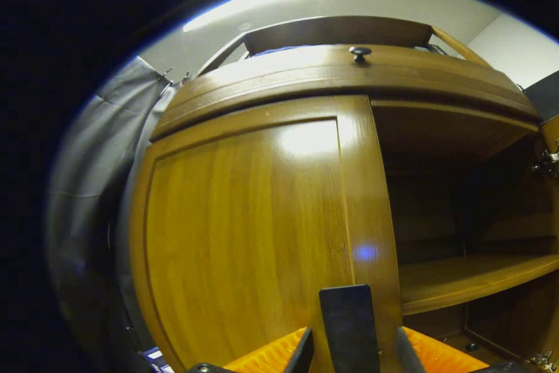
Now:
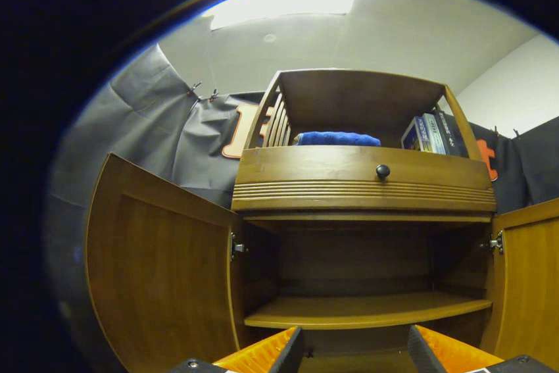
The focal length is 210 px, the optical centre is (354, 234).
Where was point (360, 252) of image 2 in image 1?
hidden
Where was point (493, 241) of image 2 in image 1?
[553, 155]
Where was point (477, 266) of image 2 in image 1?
[532, 204]
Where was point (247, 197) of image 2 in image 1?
[179, 115]
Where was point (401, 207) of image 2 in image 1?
[401, 86]
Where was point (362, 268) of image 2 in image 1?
hidden
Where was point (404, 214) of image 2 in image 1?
[410, 98]
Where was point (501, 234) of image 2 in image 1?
out of view
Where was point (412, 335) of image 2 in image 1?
on the gripper
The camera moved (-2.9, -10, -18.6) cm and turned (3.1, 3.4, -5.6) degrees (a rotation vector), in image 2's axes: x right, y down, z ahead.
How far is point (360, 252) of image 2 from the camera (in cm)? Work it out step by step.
Same point in image 1: hidden, so can't triangulate
Depth ~ 67.4 cm
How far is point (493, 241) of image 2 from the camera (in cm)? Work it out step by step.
Same point in image 1: (553, 155)
Lens distortion: too large to triangulate
Depth ~ 36.5 cm
